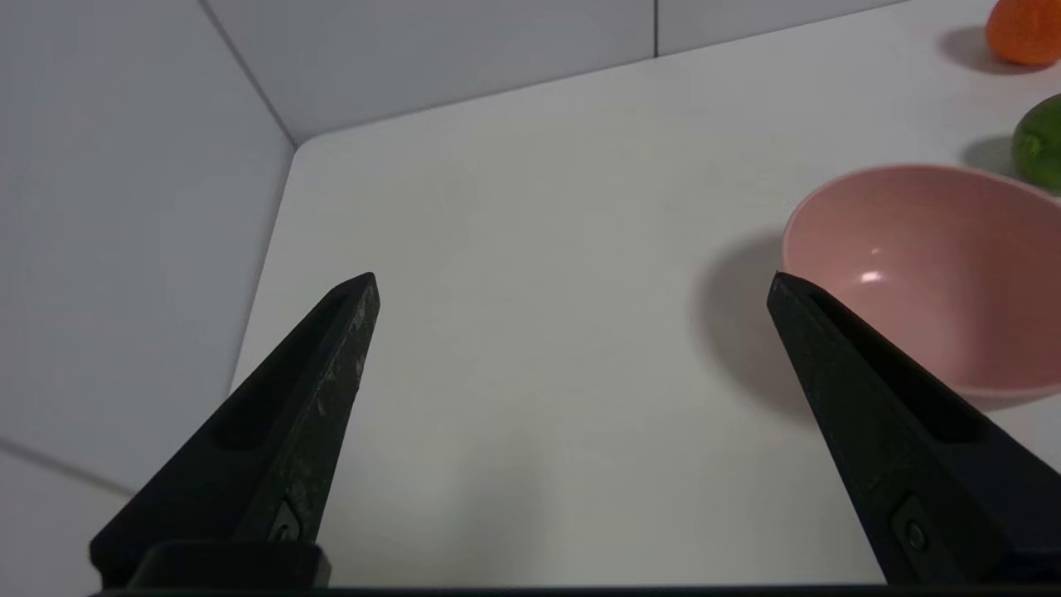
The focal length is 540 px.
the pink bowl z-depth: 12 inches.
